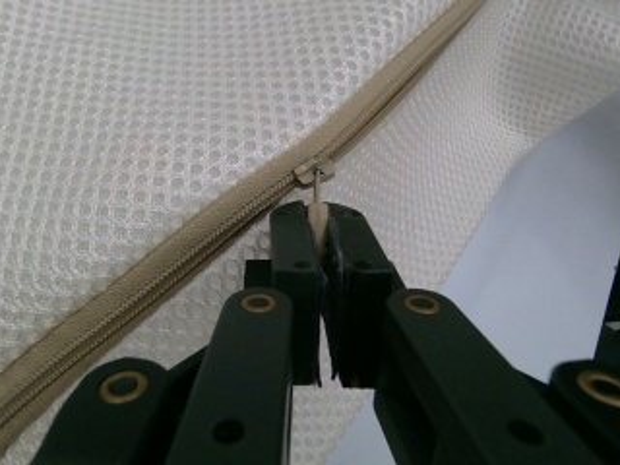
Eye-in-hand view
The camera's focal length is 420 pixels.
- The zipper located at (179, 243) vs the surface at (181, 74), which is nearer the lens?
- The closer one is the zipper located at (179, 243).
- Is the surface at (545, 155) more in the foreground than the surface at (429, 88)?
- Nope
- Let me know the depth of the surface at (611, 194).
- The depth is 284 mm.
